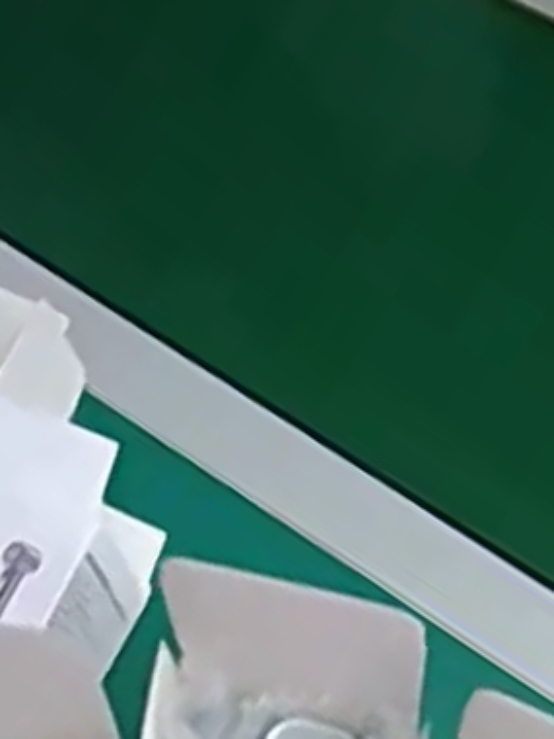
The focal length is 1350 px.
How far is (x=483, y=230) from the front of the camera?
83.8cm

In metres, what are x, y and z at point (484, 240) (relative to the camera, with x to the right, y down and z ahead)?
(0.130, -0.081, 0.837)

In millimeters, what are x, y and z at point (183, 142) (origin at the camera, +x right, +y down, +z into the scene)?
(-75, -183, 1079)

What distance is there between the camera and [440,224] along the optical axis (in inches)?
33.21

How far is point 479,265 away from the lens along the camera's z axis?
0.84m

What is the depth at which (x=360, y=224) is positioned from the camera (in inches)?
33.58

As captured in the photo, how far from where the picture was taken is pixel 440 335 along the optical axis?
33.00 inches

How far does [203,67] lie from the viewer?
1.05 meters

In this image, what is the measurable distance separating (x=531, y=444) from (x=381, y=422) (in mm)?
97

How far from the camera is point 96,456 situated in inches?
21.38

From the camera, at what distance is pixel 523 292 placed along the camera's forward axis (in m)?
0.84

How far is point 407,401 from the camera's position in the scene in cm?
84.4

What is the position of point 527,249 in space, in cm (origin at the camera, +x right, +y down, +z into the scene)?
(15.7, -7.5, 83.5)
